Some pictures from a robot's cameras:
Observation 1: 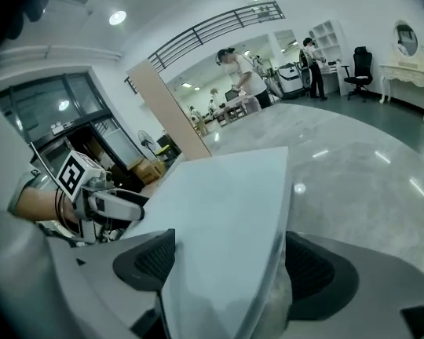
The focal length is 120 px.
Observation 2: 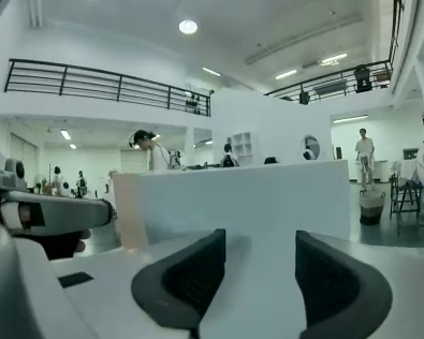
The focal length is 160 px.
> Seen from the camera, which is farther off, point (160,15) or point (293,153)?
point (160,15)
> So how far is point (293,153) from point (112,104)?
about 4.664 m
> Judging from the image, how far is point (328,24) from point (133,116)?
about 7.146 m
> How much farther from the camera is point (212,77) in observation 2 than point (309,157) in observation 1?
7.160 m
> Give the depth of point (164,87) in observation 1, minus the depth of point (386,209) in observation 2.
-1.412 m
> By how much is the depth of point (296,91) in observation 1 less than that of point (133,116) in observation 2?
1.619 m
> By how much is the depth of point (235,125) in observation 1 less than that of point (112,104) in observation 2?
3.314 m
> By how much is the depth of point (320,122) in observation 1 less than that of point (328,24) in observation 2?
3.224 m
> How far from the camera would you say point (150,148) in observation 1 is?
about 3.515 m
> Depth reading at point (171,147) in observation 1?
about 3.861 m
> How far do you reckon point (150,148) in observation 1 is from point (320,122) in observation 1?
about 3.975 m
